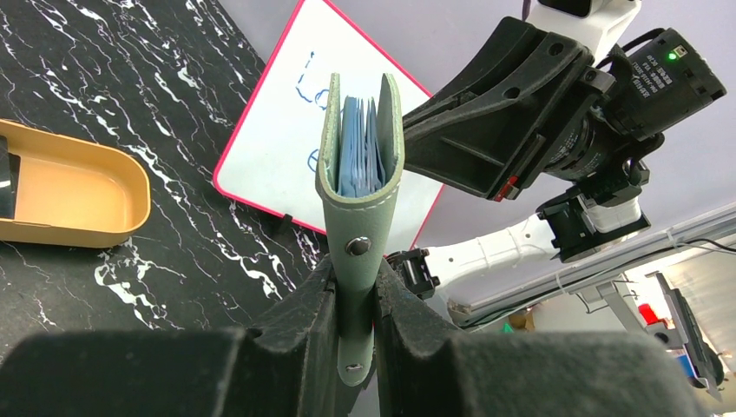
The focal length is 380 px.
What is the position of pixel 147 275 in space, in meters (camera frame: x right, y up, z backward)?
(-0.229, -0.068, -0.401)

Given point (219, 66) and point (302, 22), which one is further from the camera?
point (219, 66)

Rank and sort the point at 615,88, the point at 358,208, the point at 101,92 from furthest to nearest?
the point at 101,92, the point at 615,88, the point at 358,208

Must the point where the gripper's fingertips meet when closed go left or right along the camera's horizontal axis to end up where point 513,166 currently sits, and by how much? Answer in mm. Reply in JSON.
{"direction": "right", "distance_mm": 96}

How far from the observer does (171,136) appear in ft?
1.685

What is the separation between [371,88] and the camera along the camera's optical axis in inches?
23.07

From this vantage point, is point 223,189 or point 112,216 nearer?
point 112,216

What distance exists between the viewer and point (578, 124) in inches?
8.89

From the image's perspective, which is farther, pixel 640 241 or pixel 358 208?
pixel 640 241

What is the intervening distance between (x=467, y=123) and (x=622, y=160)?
17.5cm

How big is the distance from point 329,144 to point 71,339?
7.8cm

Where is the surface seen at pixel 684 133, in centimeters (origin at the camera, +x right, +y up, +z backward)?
(54.2, 13.2, -62.1)

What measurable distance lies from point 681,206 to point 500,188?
64.5cm

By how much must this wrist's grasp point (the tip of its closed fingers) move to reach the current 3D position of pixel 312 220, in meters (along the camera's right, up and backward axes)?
(-0.076, 0.005, -0.453)

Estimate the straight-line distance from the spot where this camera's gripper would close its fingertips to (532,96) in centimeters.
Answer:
14.3

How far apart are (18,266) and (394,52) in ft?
2.165

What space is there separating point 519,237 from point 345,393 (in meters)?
0.336

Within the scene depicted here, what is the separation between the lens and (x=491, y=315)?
2.814ft

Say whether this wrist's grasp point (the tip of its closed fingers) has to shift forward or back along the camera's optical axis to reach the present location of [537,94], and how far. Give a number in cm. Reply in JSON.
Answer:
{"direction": "forward", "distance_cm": 6.1}

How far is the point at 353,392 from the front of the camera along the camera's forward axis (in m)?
0.535

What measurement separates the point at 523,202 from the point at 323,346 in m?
0.764

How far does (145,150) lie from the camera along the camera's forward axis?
0.473 metres

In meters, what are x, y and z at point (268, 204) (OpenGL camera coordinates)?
(-0.136, 0.011, -0.552)

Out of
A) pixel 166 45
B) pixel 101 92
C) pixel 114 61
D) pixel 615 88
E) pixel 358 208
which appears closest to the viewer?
pixel 358 208

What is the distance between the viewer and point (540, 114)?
8.38 inches

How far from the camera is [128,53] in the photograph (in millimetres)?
527

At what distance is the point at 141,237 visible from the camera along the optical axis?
0.416 metres
